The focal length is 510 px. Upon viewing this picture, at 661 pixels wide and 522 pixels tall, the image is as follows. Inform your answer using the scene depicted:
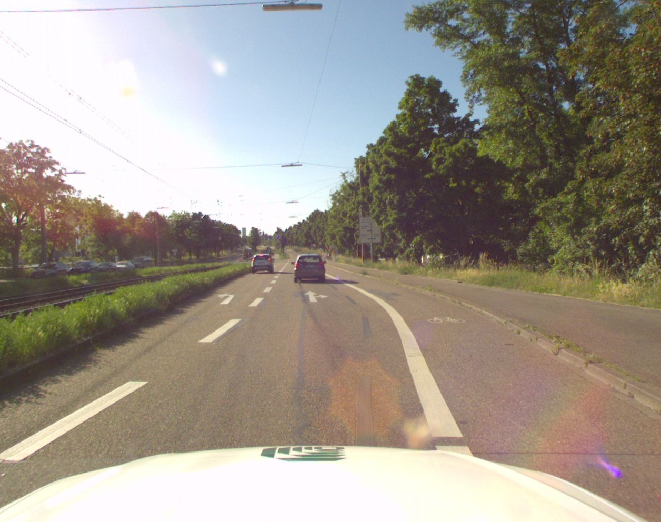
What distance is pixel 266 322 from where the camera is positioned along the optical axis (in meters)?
11.3

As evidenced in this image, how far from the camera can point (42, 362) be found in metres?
6.73

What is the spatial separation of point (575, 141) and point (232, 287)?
23229mm

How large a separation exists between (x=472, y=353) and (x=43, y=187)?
47.2 meters

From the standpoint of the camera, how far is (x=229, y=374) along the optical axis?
21.8ft

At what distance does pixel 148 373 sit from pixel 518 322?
716 centimetres

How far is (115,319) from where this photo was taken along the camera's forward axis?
10270mm

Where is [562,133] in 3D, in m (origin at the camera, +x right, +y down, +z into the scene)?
(14.29, -7.85, 32.74)

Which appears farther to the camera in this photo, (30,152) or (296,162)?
(30,152)

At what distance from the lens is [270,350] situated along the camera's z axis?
8.15 metres

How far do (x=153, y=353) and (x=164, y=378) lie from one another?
5.99ft

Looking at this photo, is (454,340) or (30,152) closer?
(454,340)

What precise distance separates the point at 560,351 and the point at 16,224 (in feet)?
182

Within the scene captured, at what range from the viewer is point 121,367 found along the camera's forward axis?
705cm

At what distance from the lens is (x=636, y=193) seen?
16295mm

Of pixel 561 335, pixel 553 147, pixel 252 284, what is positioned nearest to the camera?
pixel 561 335

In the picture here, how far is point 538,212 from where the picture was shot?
17998mm

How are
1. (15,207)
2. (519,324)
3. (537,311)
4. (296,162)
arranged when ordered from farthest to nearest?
1. (15,207)
2. (296,162)
3. (537,311)
4. (519,324)

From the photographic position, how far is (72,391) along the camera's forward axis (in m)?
5.87

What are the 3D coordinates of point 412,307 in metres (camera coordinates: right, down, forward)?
(2.16, 1.22, 14.01)

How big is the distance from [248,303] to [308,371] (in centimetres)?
909

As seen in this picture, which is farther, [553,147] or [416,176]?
[553,147]

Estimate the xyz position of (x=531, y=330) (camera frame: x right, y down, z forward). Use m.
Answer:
(3.55, 1.22, 9.40)
